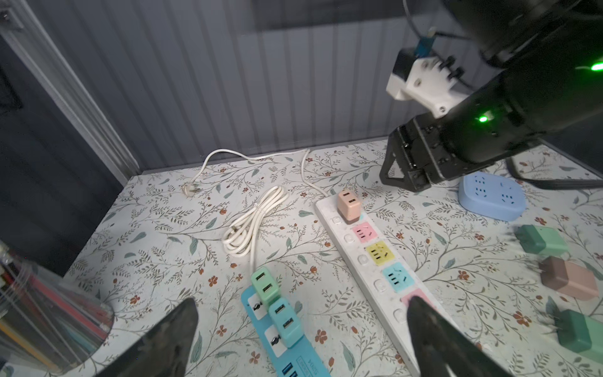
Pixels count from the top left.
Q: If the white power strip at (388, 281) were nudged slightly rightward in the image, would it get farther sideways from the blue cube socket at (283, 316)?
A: Yes.
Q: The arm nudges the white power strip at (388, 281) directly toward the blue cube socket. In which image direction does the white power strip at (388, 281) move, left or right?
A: Left.
